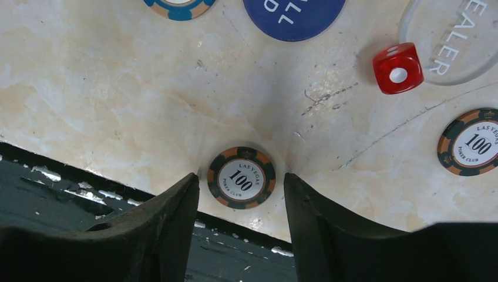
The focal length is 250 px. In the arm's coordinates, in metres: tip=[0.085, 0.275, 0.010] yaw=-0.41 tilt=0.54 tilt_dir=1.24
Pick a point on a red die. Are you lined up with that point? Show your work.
Red die: pixel (396, 63)
Going straight down, the gripper lands at: (242, 176)
Gap right in the image ~ 0.068 m
Gap up in the image ~ 0.065 m
Image right, in the arm's axes = (cos(yaw), sin(yaw)) = (cos(-0.41), sin(-0.41)) = (0.917, -0.399)
Image up, in the arm's axes = (-sin(yaw), cos(yaw)) = (0.399, 0.917)
Move = gap right * image right + gap up * image up = 0.068 * (0.917, -0.399) + 0.065 * (0.399, 0.917) = (0.088, 0.032) m
Goal = tip + move = (0.085, 0.275) + (0.088, 0.032) = (0.173, 0.307) m
Length of the move = sqrt(0.088**2 + 0.032**2) = 0.094 m
Lined up (within 0.02 m)? 0.094 >= 0.02, so no
